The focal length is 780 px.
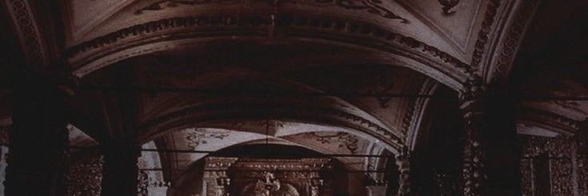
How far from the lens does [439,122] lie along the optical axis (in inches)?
496

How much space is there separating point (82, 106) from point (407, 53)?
517 centimetres

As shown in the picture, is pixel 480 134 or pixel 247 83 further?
pixel 247 83

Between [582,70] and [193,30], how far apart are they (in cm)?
489

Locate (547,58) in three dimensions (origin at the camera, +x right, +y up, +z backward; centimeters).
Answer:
(269, 42, -830)

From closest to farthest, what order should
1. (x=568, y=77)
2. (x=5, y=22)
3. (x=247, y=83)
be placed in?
(x=5, y=22), (x=568, y=77), (x=247, y=83)

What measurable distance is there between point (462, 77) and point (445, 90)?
297 cm

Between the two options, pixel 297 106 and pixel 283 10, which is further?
pixel 297 106

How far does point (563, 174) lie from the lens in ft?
41.2

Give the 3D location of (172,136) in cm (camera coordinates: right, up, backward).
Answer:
(-258, -81, -1658)

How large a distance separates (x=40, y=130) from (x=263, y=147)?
387 inches

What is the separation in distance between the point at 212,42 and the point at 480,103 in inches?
122

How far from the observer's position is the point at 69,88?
8.25 m

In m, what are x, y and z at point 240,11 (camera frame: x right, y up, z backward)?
(-0.60, 0.97, -8.80)

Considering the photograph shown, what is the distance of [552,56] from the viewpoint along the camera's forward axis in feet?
27.3

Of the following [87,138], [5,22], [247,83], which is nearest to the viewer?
[5,22]

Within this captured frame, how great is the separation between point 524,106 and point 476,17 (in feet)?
14.6

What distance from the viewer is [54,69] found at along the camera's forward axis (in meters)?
8.22

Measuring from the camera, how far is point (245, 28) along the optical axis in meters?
8.92

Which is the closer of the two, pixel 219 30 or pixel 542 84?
pixel 219 30

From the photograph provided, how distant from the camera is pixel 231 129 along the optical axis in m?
16.0

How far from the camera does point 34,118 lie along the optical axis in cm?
809

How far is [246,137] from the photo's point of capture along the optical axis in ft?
55.4
